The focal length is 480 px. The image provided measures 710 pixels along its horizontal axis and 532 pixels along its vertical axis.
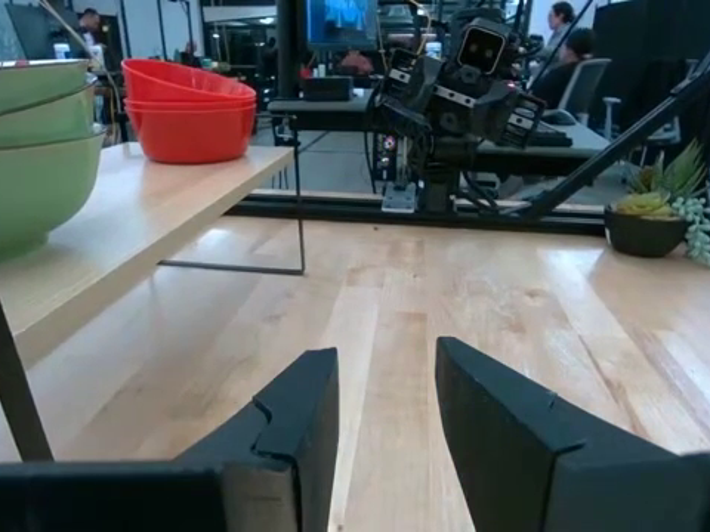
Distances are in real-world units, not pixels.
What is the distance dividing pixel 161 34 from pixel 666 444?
535.6 centimetres

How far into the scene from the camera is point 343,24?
3.933 ft

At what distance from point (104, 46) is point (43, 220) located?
481.7 cm

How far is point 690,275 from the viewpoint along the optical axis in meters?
0.586

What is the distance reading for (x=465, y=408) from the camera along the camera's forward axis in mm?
86

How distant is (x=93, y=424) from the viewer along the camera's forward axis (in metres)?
0.323

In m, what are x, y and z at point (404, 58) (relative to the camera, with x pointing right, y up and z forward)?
(0.057, 0.240, 0.557)

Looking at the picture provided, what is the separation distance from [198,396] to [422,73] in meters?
0.405

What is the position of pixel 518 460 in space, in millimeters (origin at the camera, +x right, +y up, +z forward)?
(23, -27, 67)

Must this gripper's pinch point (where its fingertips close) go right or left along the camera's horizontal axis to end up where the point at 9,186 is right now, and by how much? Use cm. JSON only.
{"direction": "left", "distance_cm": 13.8}

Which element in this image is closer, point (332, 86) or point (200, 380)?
point (200, 380)

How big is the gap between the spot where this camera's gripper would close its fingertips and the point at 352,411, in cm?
25.3

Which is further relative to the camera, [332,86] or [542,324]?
[332,86]

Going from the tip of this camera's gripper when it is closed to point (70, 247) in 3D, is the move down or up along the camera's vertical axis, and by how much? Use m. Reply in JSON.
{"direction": "up", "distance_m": 0.030}

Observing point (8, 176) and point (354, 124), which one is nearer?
point (8, 176)

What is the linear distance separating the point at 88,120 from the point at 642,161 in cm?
70.6

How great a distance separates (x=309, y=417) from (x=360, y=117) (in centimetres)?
108.8

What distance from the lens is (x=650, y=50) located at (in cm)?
264.5

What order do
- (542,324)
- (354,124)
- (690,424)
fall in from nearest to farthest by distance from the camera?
(690,424)
(542,324)
(354,124)

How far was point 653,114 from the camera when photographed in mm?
661

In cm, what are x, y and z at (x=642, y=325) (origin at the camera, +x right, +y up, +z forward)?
(27.7, -5.8, 46.9)

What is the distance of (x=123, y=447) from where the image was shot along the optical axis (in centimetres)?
30.6

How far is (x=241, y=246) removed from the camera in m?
0.645

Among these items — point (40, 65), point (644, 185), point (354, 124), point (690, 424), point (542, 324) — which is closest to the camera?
point (40, 65)

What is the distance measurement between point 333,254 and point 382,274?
8.4 centimetres

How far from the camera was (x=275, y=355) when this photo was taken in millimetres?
409

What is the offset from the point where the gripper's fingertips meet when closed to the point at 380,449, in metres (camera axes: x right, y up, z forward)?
(0.011, -0.100, 0.203)
